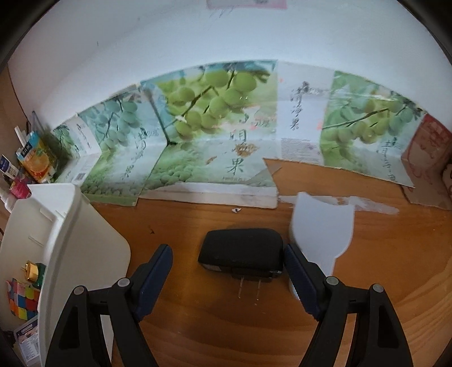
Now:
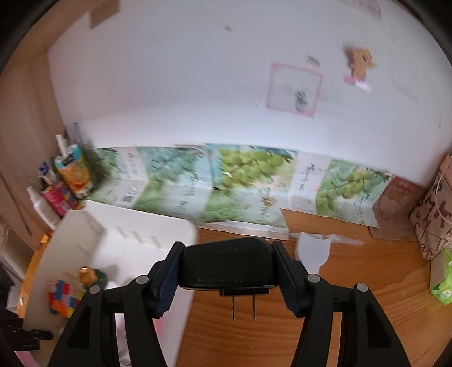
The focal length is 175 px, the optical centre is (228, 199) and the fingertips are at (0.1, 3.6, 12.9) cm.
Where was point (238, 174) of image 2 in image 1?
[194, 115]
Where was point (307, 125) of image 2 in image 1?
[280, 21]
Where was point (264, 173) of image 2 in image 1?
[231, 107]
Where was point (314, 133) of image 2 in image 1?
[294, 31]
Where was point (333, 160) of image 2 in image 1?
[337, 73]
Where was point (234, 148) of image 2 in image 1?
[177, 76]
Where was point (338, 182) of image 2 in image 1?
[351, 114]
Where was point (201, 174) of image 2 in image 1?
[149, 127]
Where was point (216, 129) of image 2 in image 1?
[149, 58]
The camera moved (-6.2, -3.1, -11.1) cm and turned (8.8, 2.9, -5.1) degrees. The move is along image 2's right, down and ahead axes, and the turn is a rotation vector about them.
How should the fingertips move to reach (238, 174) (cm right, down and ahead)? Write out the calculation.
Match in image 1: (194, 115)
Lens distortion: large, but it mostly cancels out here
Corrected for the turn = (194, 115) rotated by (-8.8, -2.9, 5.1) degrees = (193, 142)
Disparity in x = 193 - 238 = -45 px
Pixels from centre = 193 - 228 = -35 px
Depth = (focal length × move right - pixels from centre × move ahead) / disparity = (175 × (-6.2) - (-35) × (-11.1)) / (-45) = (-1085 - 388.5) / (-45) = -1473.5 / (-45) = 32.7 cm
Right of the camera = (x - centre x) × depth / focal length = (238 - 228) × 32.7 / 175 = 1.9 cm
Down from the camera = (y - centre y) × depth / focal length = (174 - 199) × 32.7 / 175 = -4.7 cm
From the fingertips = (right, down, depth) - fingertips = (1.9, -4.7, 32.7) - (0.1, 3.6, 12.9) = (1.8, -8.3, 19.8) cm
Between the fingers? no
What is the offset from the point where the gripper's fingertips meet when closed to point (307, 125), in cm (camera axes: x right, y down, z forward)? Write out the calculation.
Match in image 1: (280, 21)
Lens distortion: too large to triangulate
Estimated depth ≈ 22.4 cm
Right of the camera ≈ 11.7 cm
Down from the camera ≈ -11.0 cm
From the fingertips = (right, down, depth) - fingertips = (11.7, -11.0, 22.4) - (0.1, 3.6, 12.9) = (11.6, -14.6, 9.5) cm
Between the fingers? no
